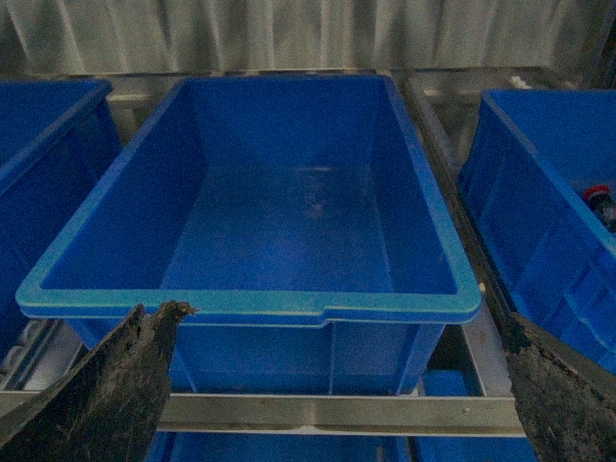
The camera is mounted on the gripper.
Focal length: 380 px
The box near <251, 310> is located 7.1 inches from the end effector's fingertips.
